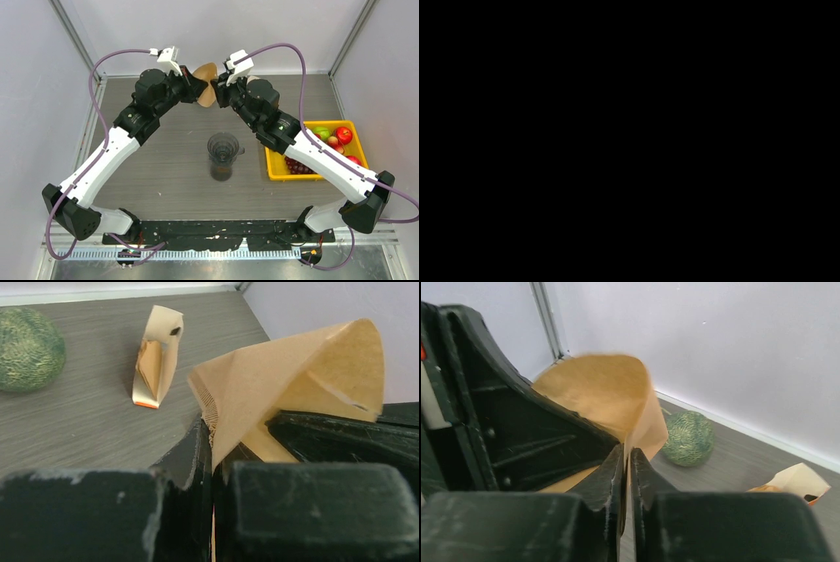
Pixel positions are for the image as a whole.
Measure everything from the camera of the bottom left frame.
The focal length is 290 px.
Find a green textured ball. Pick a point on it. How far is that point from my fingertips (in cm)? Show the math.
Where the fingertips would meet: at (211, 422), depth: about 14.9 cm
Green textured ball: at (18, 349), depth: about 37.3 cm
Ahead = object depth - fingertip depth = 37.3 - 14.9 = 22.4 cm
Right of the fingertips: about -25.6 cm
Down from the fingertips: about -6.7 cm
Distance = sqrt(ahead^2 + right^2 + down^2) = sqrt(22.4^2 + (-25.6)^2 + (-6.7)^2) = 34.7 cm
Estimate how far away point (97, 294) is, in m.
0.618
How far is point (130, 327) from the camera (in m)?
0.618
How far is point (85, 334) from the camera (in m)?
0.557
